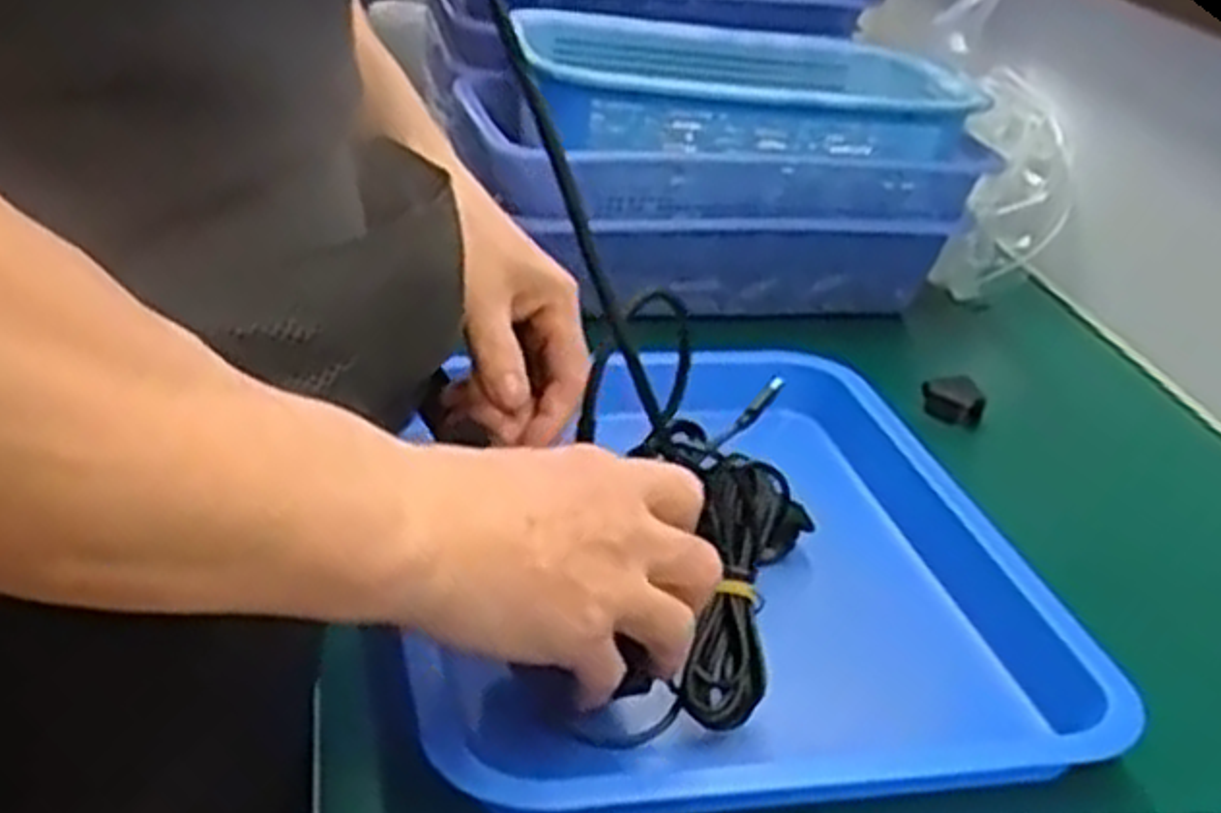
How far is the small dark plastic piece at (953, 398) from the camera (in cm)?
88.4
